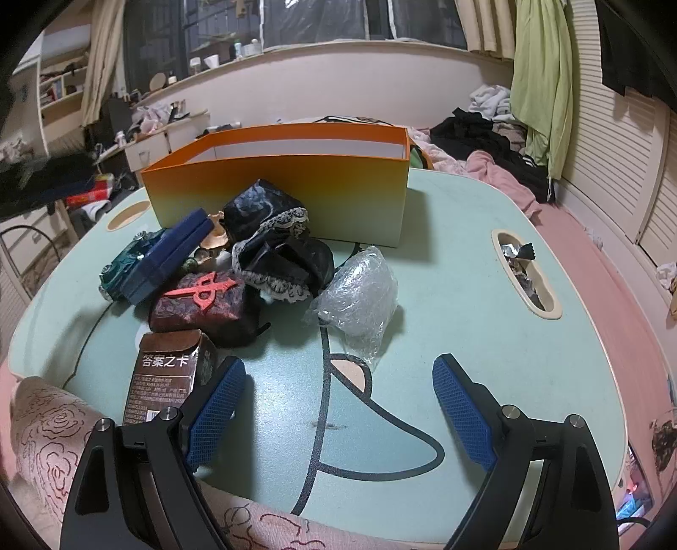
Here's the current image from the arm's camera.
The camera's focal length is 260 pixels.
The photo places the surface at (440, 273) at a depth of 17 centimetres.
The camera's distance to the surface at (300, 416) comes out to 10 centimetres.
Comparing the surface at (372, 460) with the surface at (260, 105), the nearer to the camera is the surface at (372, 460).
